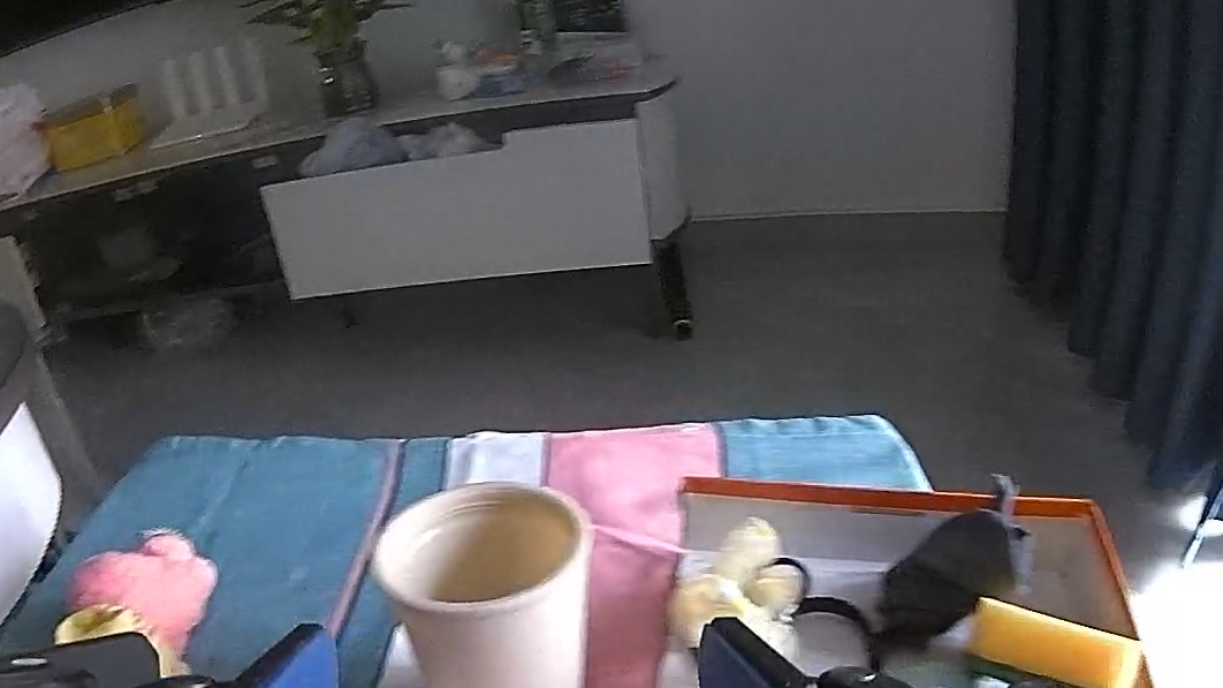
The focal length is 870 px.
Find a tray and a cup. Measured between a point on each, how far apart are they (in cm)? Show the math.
Tray: pixel (1117, 582), depth ≈ 33.0 cm
Cup: pixel (495, 611), depth ≈ 30.3 cm
Difference in the image plane ≈ 28.7 cm
Depth difference = 33.0 - 30.3 = 2.7 cm
Distance = sqrt(difference in the image plane^2 + depth difference^2) = sqrt(28.7^2 + 2.7^2) = 28.8 cm
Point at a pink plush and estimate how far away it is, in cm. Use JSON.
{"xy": [150, 576], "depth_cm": 43.7}
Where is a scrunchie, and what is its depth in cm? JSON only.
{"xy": [726, 576], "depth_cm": 38.1}
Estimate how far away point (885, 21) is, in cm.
133.9
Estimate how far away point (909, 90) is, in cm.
141.0
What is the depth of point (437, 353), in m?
1.49
